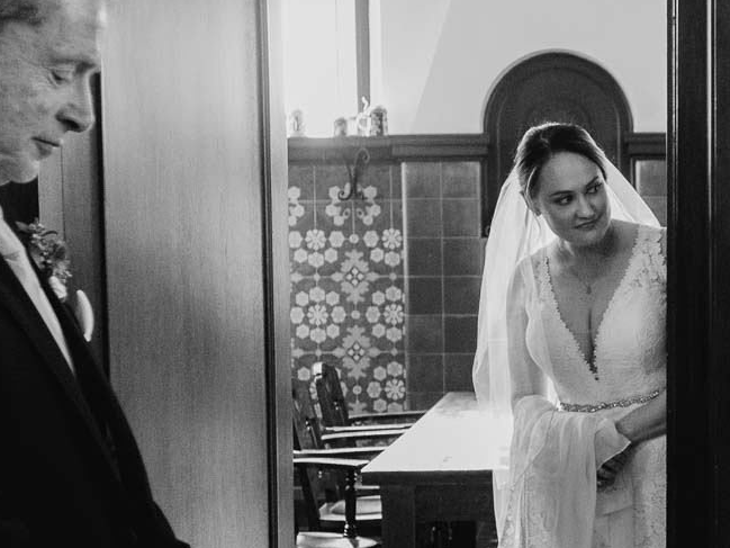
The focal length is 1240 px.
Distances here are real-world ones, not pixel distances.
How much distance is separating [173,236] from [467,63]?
19.5 feet

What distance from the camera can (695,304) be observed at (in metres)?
2.84

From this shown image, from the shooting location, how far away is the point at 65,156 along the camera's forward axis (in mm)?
2057

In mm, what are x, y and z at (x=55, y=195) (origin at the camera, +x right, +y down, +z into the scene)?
(-508, -128, 2045)

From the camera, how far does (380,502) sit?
16.8ft

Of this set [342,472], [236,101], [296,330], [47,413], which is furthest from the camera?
[296,330]

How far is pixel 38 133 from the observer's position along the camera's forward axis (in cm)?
141

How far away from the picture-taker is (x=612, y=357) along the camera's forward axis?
11.2ft

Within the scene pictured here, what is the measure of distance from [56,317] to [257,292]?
1.15 metres

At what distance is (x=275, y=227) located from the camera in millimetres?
2723

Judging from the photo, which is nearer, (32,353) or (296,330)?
(32,353)

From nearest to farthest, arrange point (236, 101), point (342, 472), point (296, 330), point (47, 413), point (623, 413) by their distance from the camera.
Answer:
point (47, 413), point (236, 101), point (623, 413), point (342, 472), point (296, 330)

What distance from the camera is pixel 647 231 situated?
3507mm

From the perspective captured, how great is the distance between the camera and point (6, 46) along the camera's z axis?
1.34 m

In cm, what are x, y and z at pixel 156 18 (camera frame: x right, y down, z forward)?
(-38, -47, 230)

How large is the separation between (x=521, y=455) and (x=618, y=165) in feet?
16.5

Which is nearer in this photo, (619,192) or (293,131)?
(619,192)

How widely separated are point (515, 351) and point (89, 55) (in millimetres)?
2421

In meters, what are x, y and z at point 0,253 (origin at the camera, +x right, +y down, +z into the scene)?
(-0.41, -0.02, 1.39)

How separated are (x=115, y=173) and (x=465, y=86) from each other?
609cm

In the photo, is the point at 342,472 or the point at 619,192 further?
the point at 342,472

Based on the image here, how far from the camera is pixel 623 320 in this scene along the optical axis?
341 cm

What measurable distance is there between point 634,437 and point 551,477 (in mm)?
255
